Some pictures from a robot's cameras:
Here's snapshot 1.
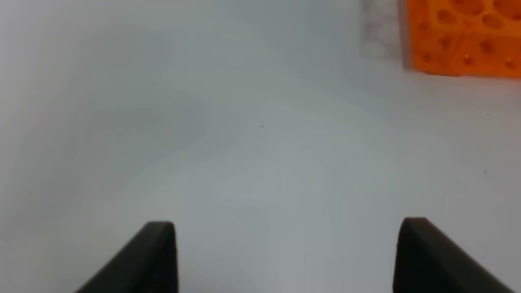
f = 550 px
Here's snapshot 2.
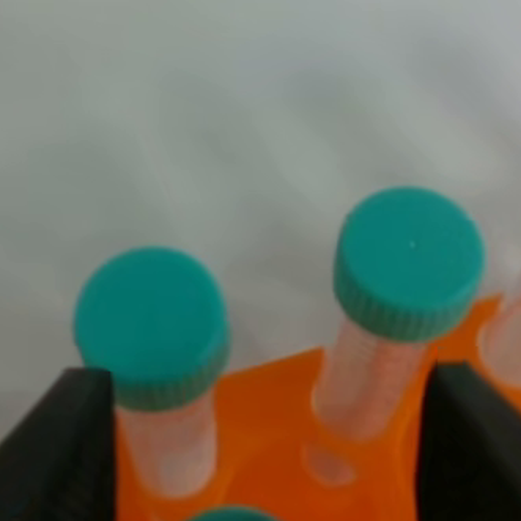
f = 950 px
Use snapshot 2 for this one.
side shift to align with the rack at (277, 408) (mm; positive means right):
3
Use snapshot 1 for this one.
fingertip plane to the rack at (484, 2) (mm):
345
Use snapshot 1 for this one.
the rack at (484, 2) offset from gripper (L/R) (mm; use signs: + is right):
167
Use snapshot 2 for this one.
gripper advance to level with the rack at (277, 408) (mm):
45
